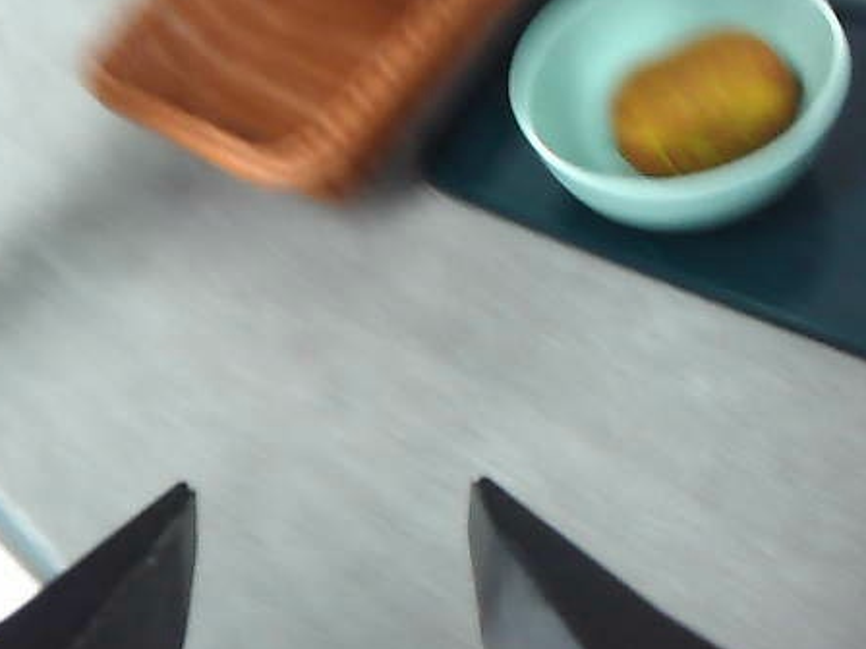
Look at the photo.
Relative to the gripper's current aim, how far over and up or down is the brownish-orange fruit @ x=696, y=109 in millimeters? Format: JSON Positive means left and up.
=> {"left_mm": -143, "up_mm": 18}
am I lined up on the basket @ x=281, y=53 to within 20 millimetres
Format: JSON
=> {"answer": false}
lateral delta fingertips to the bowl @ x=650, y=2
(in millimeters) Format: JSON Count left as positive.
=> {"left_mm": -139}
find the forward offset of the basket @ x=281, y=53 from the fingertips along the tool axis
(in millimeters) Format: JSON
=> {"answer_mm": 425}
